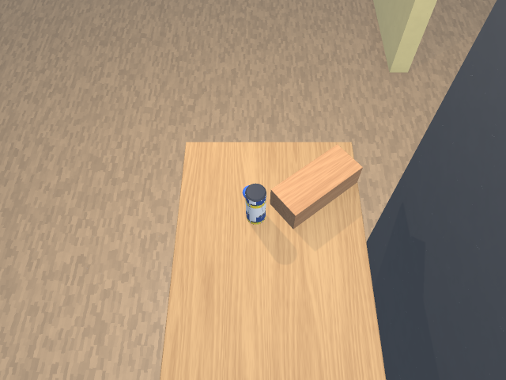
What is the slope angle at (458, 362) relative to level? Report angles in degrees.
90
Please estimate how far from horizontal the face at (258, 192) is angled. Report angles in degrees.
0
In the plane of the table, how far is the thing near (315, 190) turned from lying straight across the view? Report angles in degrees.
38
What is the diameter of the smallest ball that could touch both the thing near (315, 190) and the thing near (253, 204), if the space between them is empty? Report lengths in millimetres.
29
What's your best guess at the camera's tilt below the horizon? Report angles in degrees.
59
